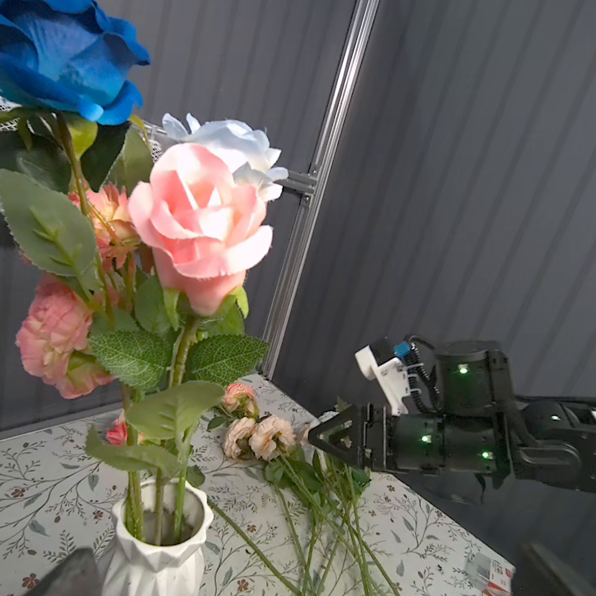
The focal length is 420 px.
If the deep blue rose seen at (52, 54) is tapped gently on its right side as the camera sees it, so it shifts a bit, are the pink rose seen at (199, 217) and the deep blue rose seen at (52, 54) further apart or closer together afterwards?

Further apart.

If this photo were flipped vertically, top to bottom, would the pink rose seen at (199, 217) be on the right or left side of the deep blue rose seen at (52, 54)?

Right.

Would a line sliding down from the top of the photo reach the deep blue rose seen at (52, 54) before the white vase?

Yes.

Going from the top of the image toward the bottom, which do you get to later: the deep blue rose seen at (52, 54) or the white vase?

The white vase.

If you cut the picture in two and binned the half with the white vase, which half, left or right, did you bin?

Left.

